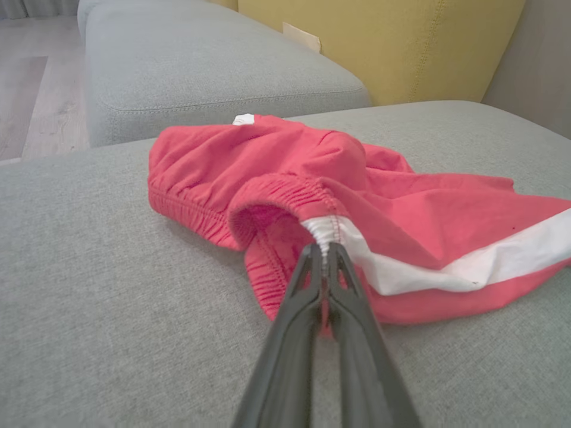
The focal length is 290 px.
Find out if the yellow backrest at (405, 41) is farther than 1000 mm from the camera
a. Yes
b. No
b
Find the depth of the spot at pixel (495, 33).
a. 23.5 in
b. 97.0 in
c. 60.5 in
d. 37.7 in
a
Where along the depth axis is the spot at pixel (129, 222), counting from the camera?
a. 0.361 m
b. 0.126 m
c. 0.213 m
c
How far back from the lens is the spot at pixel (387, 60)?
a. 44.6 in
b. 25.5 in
b
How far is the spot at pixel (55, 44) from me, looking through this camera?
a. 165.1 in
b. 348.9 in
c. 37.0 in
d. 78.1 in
d
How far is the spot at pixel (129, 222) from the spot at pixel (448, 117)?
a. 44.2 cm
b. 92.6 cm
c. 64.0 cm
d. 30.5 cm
a
